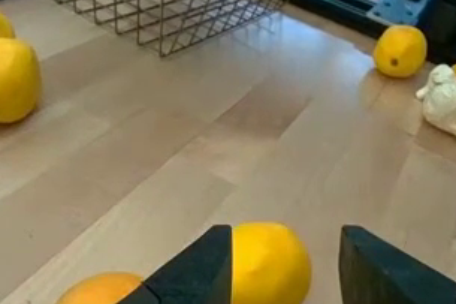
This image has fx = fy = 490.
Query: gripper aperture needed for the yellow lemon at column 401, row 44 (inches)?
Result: Around 2.0 inches.
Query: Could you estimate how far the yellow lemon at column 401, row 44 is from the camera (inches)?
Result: Around 18.7 inches.
